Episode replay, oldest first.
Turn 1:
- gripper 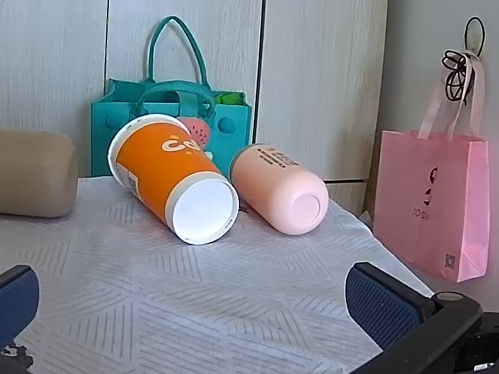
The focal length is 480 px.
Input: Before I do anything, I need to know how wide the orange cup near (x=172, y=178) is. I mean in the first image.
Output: 2.7 inches
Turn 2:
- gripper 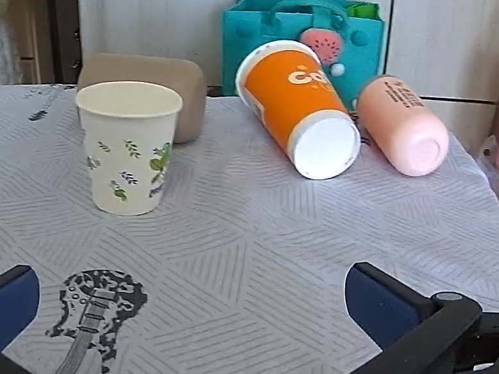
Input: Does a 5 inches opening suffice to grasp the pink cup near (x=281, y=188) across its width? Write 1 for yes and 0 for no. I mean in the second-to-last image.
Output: 1
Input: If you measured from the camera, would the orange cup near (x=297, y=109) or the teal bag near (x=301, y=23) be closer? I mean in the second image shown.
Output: The orange cup
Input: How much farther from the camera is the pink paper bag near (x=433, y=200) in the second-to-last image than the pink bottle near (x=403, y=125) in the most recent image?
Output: 18.3 inches
